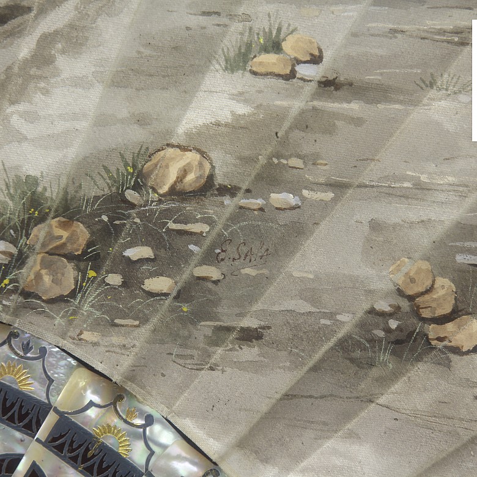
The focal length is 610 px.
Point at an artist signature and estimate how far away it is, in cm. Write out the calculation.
Location: (242, 252)
Endpoints: (216, 251), (271, 252)
Size in pixels = √((271 − 216)² + (252 − 251)²) = 55 px
Physical size ≈ 1.0 cm
Distance = focal length × physical size / size in pixels = 610 × 1.0 / 55 = 11.1 cm
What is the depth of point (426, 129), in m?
0.11
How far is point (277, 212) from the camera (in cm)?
10.9
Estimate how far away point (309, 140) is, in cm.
10.8
